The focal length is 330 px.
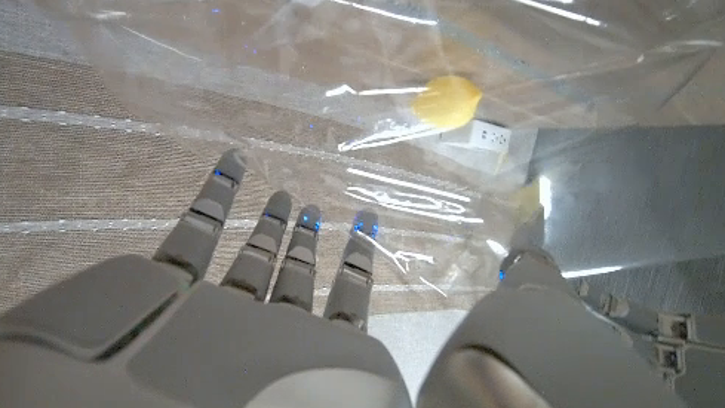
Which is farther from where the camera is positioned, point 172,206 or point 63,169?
point 172,206

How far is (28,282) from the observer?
0.294 metres

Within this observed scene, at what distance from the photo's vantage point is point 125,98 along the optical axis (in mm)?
341

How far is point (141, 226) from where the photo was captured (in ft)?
1.185

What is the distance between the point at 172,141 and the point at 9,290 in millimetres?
222

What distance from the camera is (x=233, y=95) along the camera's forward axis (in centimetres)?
42.1

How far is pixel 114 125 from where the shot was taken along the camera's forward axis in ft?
1.100

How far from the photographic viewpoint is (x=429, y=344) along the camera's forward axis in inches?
30.50

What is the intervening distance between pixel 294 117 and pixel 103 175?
0.254 meters

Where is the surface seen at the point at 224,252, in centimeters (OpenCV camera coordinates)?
(-19.1, 6.3, 42.5)

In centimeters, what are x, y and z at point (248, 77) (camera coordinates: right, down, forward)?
(-15.4, -15.5, 42.9)

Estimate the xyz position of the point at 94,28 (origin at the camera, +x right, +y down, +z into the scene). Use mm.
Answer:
(-282, -170, 316)

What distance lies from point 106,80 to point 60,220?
0.488ft

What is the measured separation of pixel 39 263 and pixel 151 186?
0.444 ft

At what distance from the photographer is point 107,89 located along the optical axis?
0.329 m

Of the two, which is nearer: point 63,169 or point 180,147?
point 63,169

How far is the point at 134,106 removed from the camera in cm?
34.7

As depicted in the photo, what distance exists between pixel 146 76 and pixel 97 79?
0.161 feet

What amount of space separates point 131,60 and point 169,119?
6.8cm

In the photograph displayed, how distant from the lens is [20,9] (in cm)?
27.7
